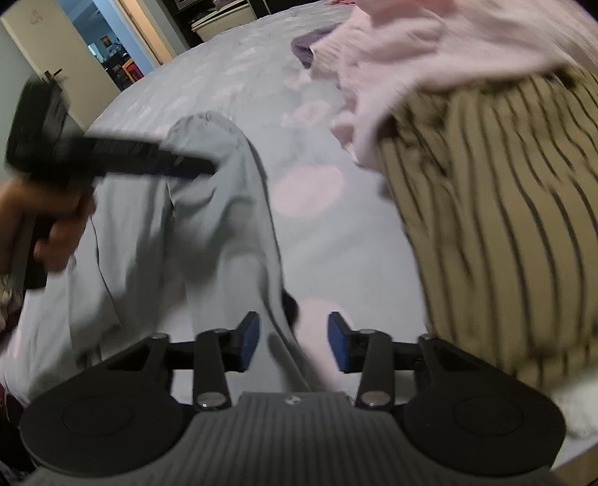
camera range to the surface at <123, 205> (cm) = 38
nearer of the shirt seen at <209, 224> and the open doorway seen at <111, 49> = shirt
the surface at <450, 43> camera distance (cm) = 12
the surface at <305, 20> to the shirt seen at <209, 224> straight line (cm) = 94
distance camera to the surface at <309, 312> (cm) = 20
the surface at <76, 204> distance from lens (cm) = 17
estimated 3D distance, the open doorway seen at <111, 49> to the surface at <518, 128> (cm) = 470
